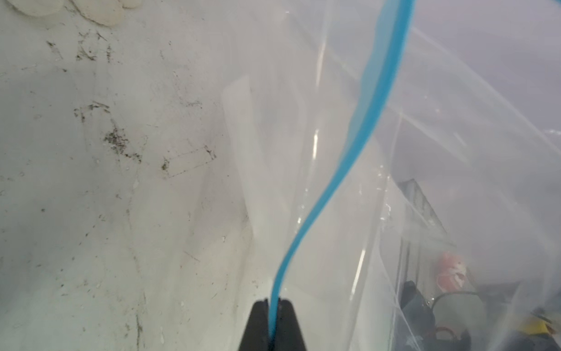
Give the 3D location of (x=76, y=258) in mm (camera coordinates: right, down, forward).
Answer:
(-112, 42, 172)

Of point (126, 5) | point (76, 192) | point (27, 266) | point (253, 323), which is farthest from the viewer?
point (126, 5)

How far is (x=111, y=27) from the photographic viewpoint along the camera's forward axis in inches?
8.83

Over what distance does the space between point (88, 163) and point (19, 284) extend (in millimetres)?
67

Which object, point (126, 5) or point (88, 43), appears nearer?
point (88, 43)

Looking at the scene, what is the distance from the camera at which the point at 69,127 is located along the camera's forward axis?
0.609ft

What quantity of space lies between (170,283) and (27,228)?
8.5 cm

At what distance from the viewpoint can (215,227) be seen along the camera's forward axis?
0.243 metres

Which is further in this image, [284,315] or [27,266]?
[27,266]

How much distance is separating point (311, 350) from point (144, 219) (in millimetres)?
185

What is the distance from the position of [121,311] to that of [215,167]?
118 mm

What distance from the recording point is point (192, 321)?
8.26 inches

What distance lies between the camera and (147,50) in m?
0.243

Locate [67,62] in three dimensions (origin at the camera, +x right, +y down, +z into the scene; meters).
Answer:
(-0.141, -0.070, 0.195)

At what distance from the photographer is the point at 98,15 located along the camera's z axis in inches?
8.56

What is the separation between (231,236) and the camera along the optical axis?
0.826 feet

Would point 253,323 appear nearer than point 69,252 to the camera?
Yes

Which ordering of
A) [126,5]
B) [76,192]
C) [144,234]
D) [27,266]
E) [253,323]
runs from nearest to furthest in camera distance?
[253,323] < [27,266] < [76,192] < [144,234] < [126,5]

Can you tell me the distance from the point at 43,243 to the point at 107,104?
0.296 ft

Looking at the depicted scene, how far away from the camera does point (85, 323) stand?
0.547 ft

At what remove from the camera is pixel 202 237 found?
233 mm

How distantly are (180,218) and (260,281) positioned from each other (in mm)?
84

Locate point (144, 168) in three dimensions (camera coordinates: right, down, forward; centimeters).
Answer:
(-9.5, -0.5, 21.3)
